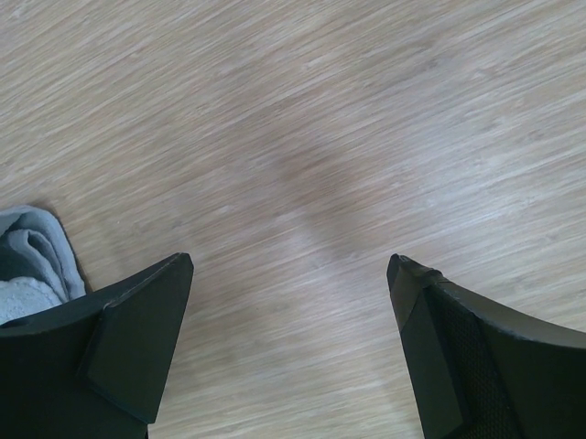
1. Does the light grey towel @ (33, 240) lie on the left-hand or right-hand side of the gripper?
Left.
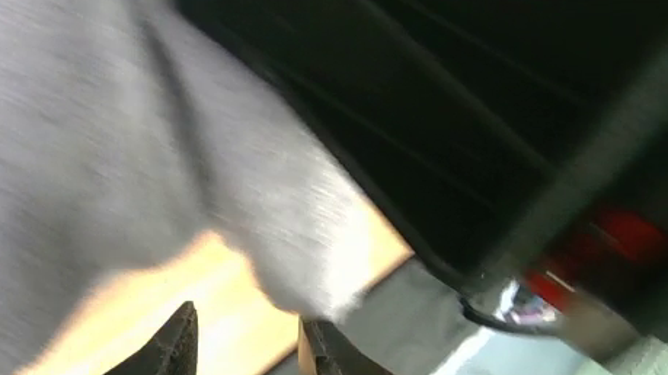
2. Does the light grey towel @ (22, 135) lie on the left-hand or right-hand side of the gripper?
Left.
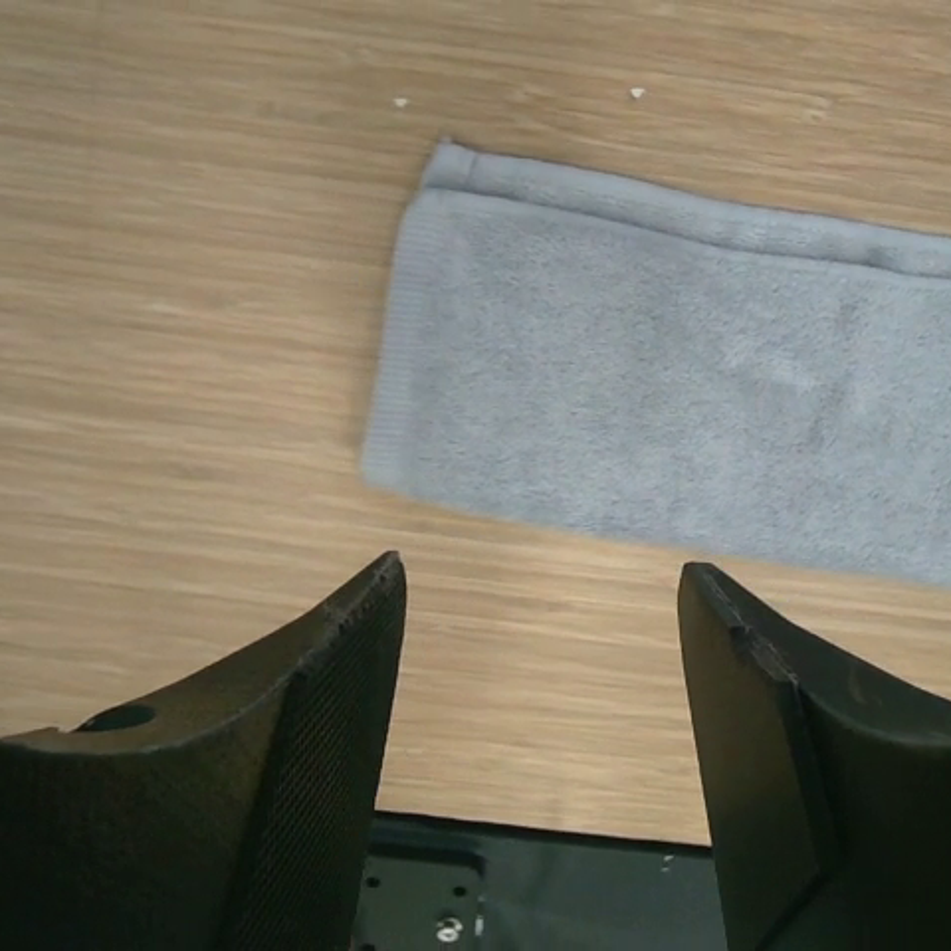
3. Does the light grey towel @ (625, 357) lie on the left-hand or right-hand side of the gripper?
Right.
